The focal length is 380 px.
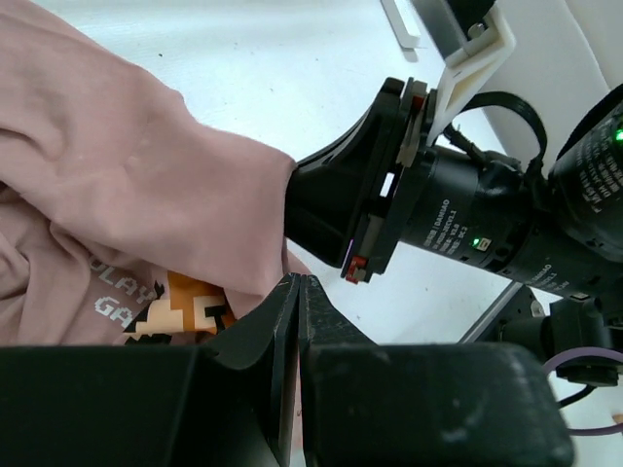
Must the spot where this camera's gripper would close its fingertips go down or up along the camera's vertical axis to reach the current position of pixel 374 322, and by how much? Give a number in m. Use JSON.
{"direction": "down", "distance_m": 0.069}

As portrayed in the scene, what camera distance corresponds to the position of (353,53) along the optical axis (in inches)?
19.29

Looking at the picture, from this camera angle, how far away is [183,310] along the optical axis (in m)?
0.26

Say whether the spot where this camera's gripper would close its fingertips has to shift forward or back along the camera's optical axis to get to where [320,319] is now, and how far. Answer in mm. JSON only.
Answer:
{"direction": "back", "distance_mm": 54}

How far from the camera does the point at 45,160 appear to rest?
242mm

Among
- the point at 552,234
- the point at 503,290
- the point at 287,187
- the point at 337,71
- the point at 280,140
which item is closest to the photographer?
the point at 552,234

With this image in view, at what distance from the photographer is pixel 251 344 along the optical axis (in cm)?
7.9

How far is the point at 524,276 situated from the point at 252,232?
150 mm

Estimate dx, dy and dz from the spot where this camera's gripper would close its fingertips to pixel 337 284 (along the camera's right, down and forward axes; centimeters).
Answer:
(2.9, 2.9, 23.0)

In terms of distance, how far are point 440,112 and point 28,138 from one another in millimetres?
251

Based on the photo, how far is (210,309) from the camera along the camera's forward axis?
0.26 meters

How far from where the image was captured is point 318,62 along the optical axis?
0.45 meters

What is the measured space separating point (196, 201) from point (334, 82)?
0.968 ft

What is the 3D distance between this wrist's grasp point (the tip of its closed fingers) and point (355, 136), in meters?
0.08

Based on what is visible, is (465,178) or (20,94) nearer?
(465,178)

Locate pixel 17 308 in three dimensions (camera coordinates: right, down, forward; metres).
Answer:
(-0.167, 0.039, 0.212)

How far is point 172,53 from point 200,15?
0.201ft

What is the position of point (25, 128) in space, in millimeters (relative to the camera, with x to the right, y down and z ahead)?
(-185, -71, 242)

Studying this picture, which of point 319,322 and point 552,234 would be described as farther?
point 552,234

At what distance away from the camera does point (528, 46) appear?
1.918ft

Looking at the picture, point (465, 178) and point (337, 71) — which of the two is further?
point (337, 71)

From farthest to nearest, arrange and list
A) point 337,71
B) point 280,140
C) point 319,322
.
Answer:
1. point 337,71
2. point 280,140
3. point 319,322

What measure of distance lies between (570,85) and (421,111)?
0.54m

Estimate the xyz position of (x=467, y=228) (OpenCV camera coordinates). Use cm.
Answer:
(7.6, -0.5, 18.8)

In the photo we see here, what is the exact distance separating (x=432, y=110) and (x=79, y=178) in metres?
0.22

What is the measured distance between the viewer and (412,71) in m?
0.54

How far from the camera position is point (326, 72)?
1.487 ft
